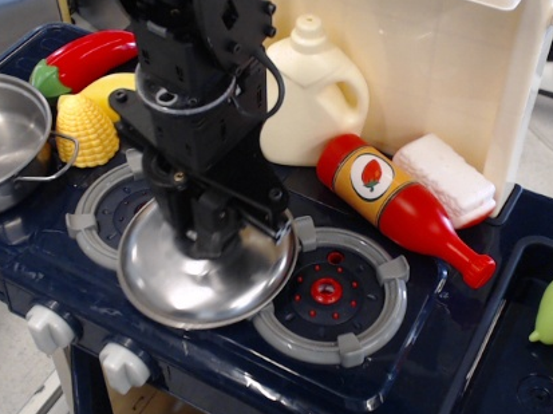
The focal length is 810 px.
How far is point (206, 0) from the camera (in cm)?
27.1
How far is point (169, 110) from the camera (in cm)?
31.3
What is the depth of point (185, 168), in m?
0.353
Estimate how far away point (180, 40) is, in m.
0.290
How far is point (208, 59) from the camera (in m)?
0.306
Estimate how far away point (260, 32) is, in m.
0.316
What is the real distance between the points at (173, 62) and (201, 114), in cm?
2.5
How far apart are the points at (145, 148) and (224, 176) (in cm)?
5.6
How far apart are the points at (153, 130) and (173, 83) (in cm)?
5.7
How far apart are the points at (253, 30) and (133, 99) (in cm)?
9.1
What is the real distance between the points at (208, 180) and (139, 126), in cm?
4.4
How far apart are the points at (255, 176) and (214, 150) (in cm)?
2.0
